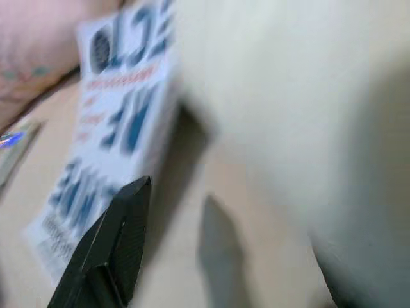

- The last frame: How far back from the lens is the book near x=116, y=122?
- 16.4 centimeters
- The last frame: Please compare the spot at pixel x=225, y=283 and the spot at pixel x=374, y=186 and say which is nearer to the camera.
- the spot at pixel x=374, y=186
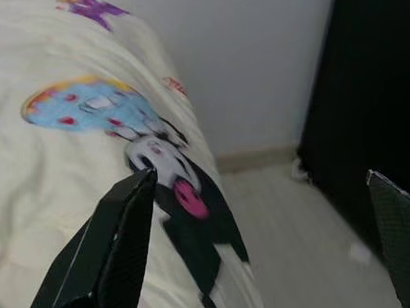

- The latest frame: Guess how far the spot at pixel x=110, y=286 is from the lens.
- 7.6 centimeters
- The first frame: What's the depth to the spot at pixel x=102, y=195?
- 14.9 centimeters
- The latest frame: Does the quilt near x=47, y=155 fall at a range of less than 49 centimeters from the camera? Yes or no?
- yes
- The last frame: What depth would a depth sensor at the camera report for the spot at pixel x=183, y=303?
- 25.2 centimeters
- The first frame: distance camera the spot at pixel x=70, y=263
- 7.0 centimeters
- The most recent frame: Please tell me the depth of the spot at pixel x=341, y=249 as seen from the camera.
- 96.4 centimeters
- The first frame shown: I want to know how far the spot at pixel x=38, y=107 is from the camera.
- 45.2 centimeters
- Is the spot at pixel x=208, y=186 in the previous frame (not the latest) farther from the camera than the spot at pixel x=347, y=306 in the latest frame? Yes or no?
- no
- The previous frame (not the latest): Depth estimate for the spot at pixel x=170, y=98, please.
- 13.7 centimeters
